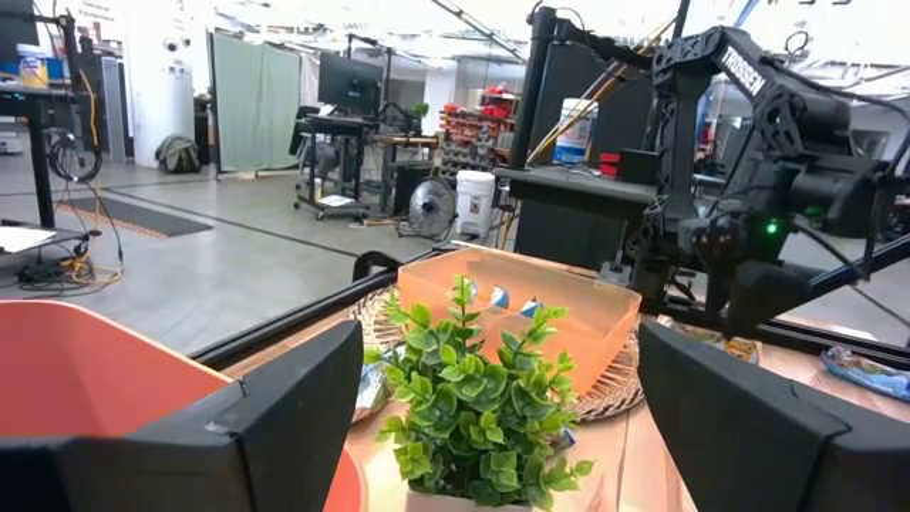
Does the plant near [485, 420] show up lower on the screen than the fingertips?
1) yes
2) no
1
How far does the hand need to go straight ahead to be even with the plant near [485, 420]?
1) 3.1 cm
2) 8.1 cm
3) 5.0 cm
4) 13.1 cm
2
